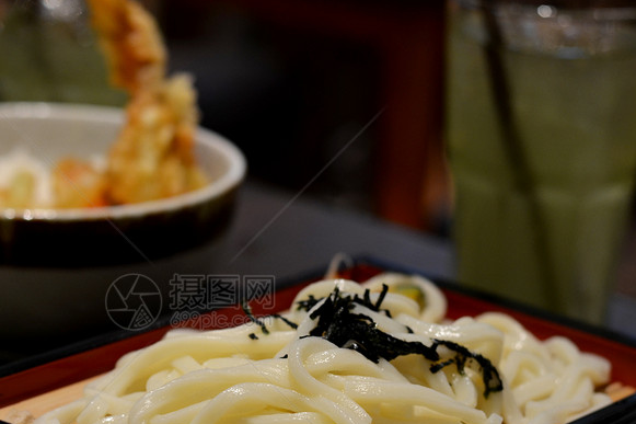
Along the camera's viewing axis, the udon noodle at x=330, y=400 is 0.513 meters out.
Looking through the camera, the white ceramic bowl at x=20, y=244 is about 0.616 meters away.
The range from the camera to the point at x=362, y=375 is 0.524 meters.
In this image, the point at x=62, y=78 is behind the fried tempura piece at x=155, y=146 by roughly 0.167 meters.
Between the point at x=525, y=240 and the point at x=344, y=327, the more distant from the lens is the point at x=525, y=240.
